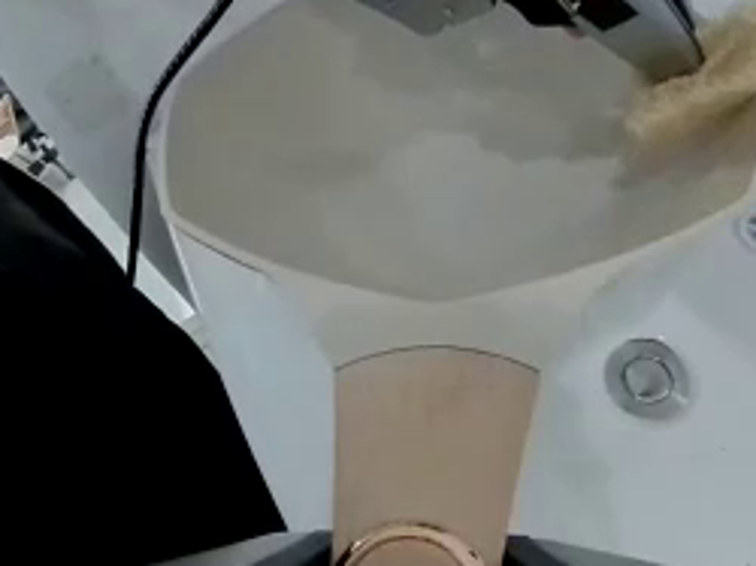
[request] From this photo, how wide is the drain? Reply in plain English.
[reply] Close to 5.5 cm.
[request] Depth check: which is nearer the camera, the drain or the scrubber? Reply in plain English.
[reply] That would be the scrubber.
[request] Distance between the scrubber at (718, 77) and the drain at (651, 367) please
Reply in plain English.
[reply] roughly 17.2 cm
